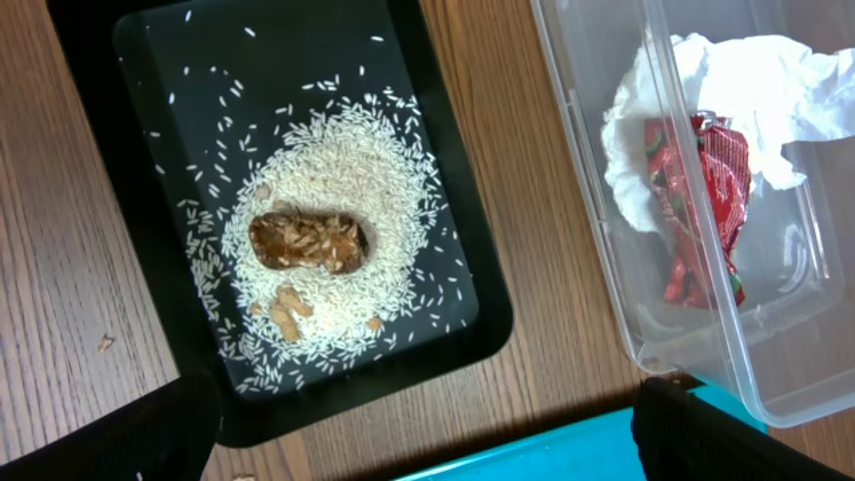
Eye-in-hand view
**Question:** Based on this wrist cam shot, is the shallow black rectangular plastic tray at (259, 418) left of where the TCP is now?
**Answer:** Yep

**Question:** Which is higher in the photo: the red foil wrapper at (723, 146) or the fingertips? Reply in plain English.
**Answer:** In the photo, the red foil wrapper at (723, 146) appears higher than the fingertips.

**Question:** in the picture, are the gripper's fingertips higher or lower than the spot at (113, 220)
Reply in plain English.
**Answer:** The gripper's fingertips are lower in the picture.

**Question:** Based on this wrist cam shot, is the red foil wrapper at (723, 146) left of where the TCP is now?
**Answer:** Nope

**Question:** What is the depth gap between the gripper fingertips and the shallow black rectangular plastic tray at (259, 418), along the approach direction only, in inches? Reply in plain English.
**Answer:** Only counting the approach direction, the shallow black rectangular plastic tray at (259, 418) is forward of the fingertip plane by 4.7 in.

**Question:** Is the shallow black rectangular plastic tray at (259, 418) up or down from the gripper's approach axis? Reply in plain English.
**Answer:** To aim directly at the shallow black rectangular plastic tray at (259, 418), the end effector must shift, in its own frame, down.

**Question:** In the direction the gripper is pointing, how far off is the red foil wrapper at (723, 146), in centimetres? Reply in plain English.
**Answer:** In the pointing direction, the distance still to close between the jaws and the red foil wrapper at (723, 146) is 18.9 cm.

